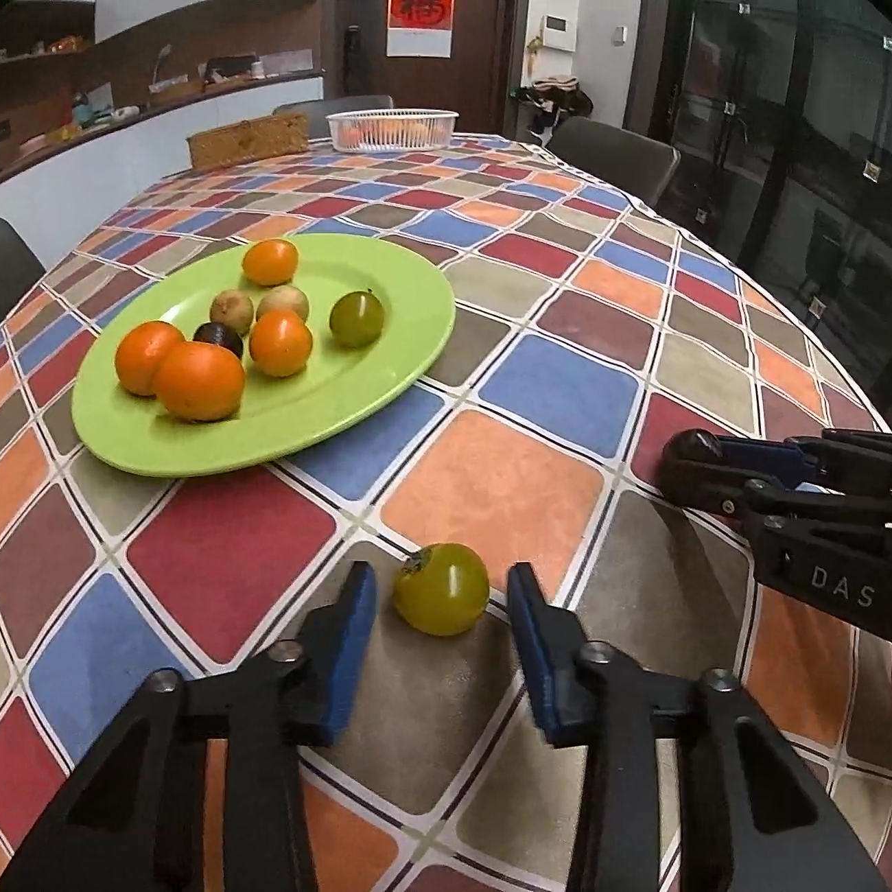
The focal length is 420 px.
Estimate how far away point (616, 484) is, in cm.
16.3
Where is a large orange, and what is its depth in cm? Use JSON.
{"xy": [145, 345], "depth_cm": 15.8}
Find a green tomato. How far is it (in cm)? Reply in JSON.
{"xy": [443, 589], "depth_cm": 11.1}
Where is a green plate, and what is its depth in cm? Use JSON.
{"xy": [130, 431], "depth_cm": 14.9}
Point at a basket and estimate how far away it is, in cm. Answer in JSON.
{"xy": [385, 128], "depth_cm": 57.9}
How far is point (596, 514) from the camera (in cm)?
15.3
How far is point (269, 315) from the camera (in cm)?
17.3
